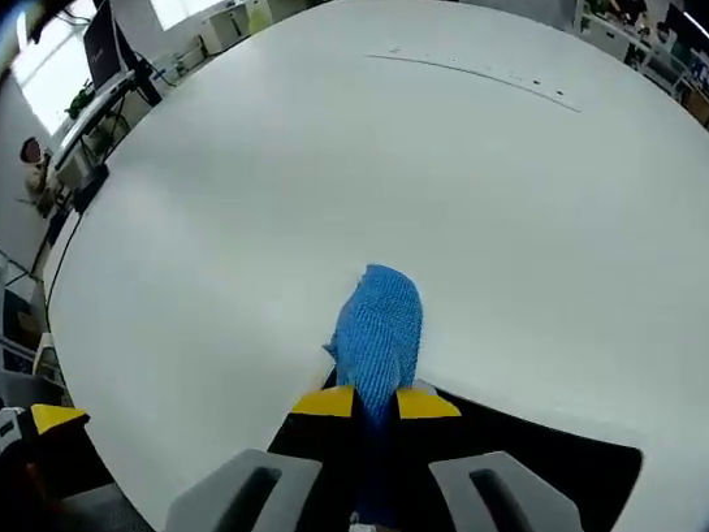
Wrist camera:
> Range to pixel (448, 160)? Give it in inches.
Approximately 7.7 in.
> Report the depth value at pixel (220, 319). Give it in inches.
Around 6.5 in.
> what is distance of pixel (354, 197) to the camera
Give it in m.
Around 0.192 m.
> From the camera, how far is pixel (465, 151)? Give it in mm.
Approximately 199 mm.
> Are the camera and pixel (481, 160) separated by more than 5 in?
yep
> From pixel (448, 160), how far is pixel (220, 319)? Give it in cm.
Best guess: 20.4 cm.
